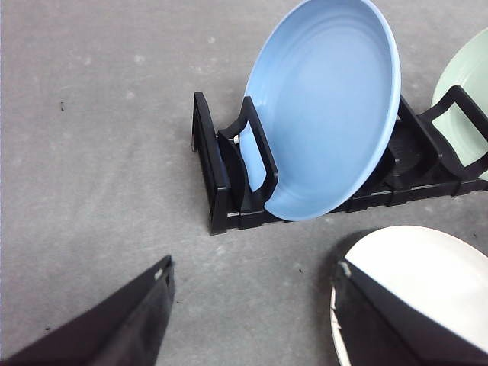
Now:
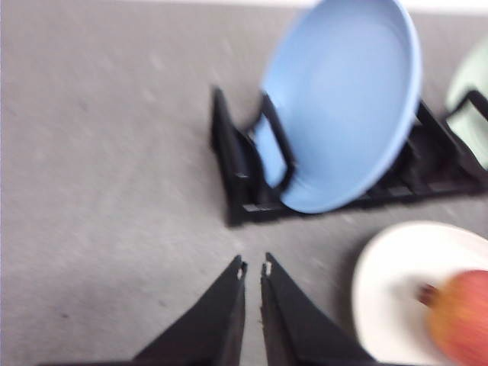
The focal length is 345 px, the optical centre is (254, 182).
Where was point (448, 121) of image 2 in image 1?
[432, 118]
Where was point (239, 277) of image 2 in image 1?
on the gripper
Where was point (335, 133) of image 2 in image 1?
[316, 139]
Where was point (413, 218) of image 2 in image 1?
[394, 218]
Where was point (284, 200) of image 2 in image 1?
[266, 207]
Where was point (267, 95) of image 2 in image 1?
[250, 99]
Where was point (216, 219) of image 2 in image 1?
[199, 225]
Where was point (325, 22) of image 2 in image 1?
[307, 23]
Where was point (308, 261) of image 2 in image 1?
[290, 265]
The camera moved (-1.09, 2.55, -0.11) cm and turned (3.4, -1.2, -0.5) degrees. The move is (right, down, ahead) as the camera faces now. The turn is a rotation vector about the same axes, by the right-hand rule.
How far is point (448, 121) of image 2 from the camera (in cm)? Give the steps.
Match in image 1: (432, 118)
Lens distortion: small
Corrected for the turn = (432, 118) rotated by (-3.4, 1.2, 0.5) degrees = (440, 140)
Disparity in y = 140 − 121 = 19 px
Pixels from centre = 140 − 182 = -42 px
Depth = (focal length × move down − pixels from centre × move ahead) / disparity = (345 × 2.55 − (-42) × (-0.11)) / 19 = (879.75 − 4.62) / 19 = 875.13 / 19 = 46.1 cm
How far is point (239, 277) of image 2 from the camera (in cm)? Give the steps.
Match in image 1: it moves with the camera, so can't triangulate
Depth by eye ≈ 10.7 cm
